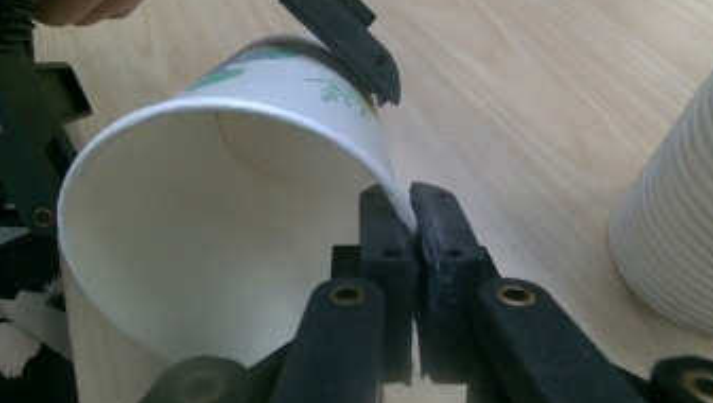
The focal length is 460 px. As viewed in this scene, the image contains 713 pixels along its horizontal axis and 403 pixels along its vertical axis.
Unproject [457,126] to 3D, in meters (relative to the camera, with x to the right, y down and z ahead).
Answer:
(0.051, -0.038, 0.234)

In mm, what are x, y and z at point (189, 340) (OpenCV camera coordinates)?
(-38, 32, 106)

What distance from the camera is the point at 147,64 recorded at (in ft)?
0.938

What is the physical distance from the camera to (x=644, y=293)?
6.90 inches

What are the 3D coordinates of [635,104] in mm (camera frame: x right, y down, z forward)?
(140, -48, 227)

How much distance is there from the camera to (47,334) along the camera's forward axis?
267 millimetres

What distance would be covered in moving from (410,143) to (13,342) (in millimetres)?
245

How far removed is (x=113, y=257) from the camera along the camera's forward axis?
0.093 meters

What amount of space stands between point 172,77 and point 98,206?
21.1 centimetres

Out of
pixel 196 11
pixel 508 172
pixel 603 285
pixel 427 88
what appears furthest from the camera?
pixel 196 11

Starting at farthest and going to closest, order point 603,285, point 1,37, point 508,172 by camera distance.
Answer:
point 508,172 > point 603,285 > point 1,37

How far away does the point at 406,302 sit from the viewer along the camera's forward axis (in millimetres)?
76

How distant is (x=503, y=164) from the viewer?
21.8cm

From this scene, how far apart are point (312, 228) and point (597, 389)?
0.372 feet

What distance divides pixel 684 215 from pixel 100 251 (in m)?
0.160

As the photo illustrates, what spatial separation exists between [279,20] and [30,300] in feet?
0.769

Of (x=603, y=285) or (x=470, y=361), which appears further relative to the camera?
(x=603, y=285)

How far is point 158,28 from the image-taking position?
0.304 metres

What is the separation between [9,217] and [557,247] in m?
0.192

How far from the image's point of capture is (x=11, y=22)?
107 mm

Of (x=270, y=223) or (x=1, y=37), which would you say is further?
(x=270, y=223)

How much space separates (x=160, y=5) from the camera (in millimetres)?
317

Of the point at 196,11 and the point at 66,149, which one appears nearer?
the point at 66,149
